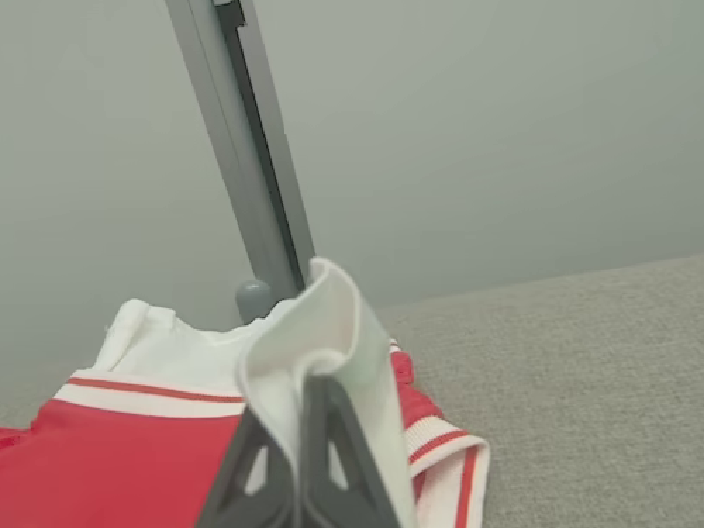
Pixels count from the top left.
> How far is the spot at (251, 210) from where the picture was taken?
0.668 m from the camera.
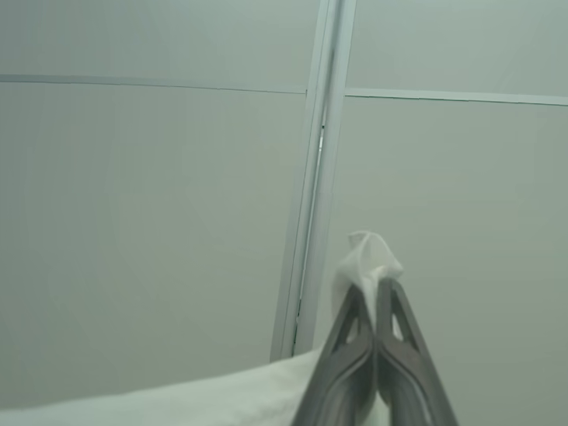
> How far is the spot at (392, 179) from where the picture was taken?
0.691 m from the camera.
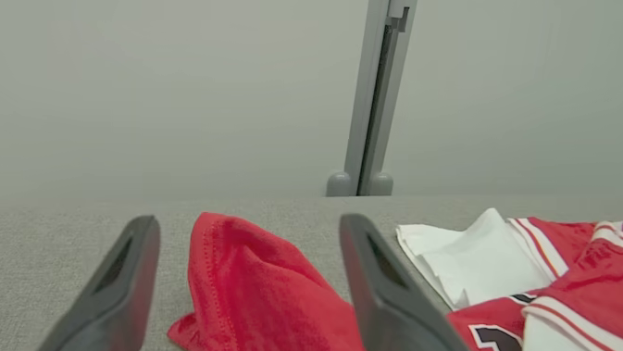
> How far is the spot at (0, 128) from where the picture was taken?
0.632 m from the camera.
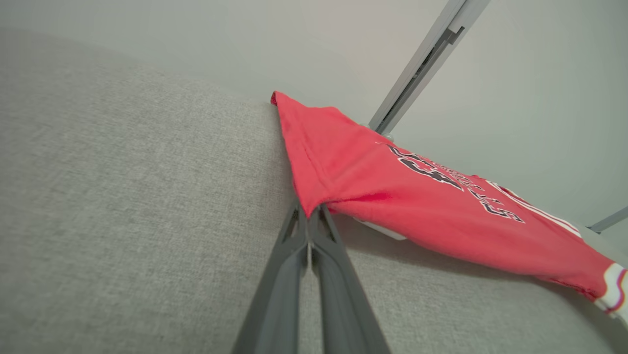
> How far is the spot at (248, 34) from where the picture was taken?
0.475 m from the camera.
